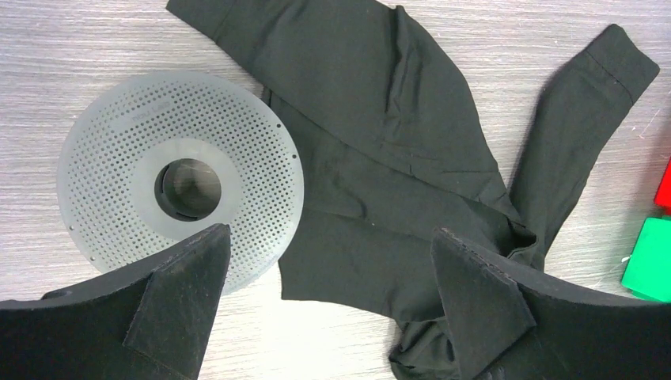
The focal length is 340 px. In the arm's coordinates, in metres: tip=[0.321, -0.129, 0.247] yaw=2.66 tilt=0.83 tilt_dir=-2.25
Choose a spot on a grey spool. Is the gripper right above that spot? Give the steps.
Grey spool: pixel (176, 116)
Spot straight below the gripper: (294, 200)
Offset right in the image: about -0.097 m
Offset up in the image: about 0.071 m
Image right, in the arm's axes = (cos(yaw), sin(yaw)) = (cos(2.66), sin(2.66)) = (-0.886, 0.463)
Image up, in the arm's axes = (-sin(yaw), cos(yaw)) = (-0.463, -0.886)
Move = offset right * image right + offset up * image up = -0.097 * (-0.886, 0.463) + 0.071 * (-0.463, -0.886) = (0.053, -0.108) m
Target = tip + move = (0.321, -0.129) + (0.053, -0.108) = (0.374, -0.237) m
Length of the move = sqrt(0.053^2 + (-0.108)^2) = 0.120 m
Lined up (within 0.02 m)? 0.120 >= 0.02, so no
